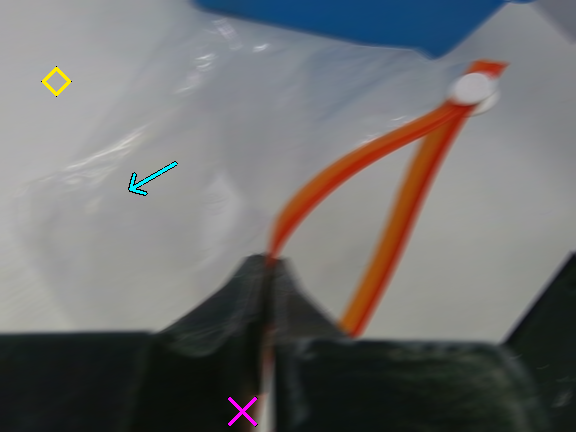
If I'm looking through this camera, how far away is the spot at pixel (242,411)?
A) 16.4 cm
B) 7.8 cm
B
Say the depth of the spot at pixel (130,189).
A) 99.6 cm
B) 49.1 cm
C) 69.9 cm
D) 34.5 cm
D
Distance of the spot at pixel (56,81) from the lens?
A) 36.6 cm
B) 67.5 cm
A
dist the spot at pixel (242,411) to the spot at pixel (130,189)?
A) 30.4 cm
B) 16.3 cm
A
